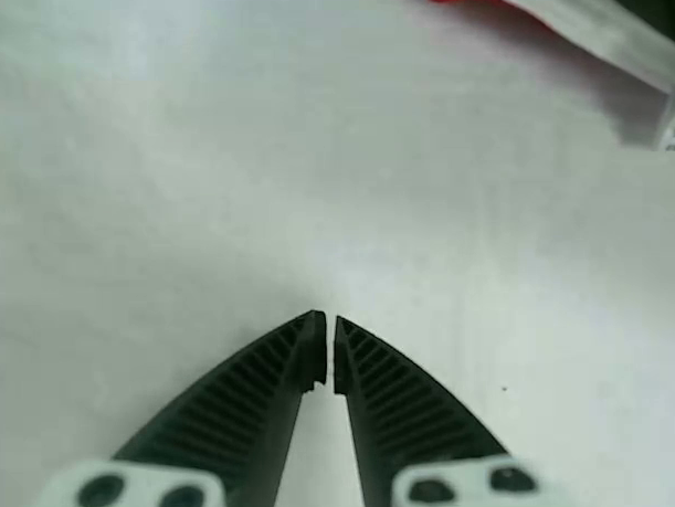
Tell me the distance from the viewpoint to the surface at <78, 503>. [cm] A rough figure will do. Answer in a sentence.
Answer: The surface at <78, 503> appears at a camera distance of 7cm.
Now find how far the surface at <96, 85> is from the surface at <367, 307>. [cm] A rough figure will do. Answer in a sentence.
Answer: The vector from the surface at <367, 307> to the surface at <96, 85> has a length of 9cm.
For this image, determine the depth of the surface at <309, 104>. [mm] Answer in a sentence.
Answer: From where the picture was taken, the surface at <309, 104> is about 132mm away.
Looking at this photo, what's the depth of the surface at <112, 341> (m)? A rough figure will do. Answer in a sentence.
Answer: The depth of the surface at <112, 341> is 0.13m.
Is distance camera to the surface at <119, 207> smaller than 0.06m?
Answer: No.
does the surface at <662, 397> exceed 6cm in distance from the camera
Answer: Yes.
